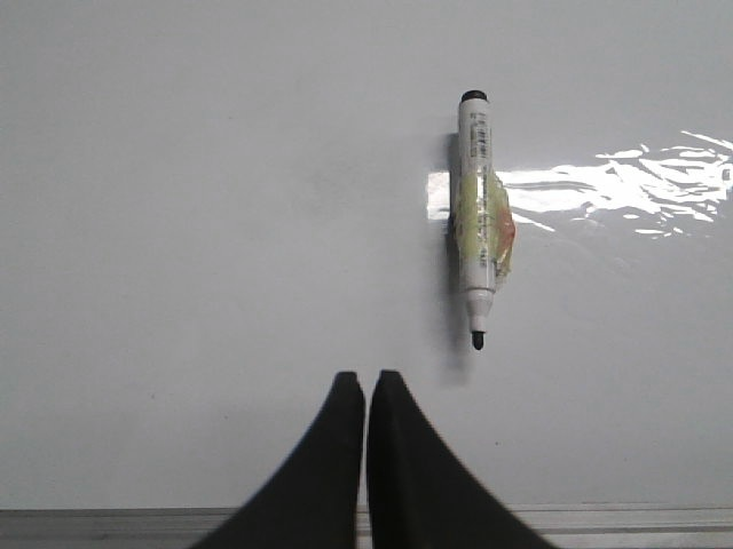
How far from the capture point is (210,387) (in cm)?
26.7

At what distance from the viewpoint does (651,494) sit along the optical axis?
23.6 cm

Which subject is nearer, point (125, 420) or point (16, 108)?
point (125, 420)

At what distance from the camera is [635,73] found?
317 mm

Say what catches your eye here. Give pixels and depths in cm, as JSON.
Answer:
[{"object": "bare whiteboard", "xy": [173, 229], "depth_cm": 29.7}, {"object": "rail", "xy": [116, 525], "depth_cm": 24.8}, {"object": "marker pen", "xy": [481, 219], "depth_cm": 25.9}]

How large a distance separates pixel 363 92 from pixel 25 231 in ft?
0.644

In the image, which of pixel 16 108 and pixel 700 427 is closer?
pixel 700 427

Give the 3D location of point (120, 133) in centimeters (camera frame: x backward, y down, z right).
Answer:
(-32.0, -6.7, -13.8)

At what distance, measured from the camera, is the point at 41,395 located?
27.0 centimetres

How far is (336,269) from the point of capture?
0.935 ft

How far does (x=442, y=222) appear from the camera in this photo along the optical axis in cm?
29.1

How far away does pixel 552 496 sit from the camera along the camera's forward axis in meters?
0.238

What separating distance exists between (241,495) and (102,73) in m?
0.250

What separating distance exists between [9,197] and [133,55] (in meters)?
0.108

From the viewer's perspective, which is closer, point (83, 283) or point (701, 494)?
point (701, 494)

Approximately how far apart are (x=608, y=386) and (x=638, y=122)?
0.144 meters

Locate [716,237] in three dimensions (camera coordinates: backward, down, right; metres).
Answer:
(-0.279, -0.007, 0.171)

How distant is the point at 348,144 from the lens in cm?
31.1
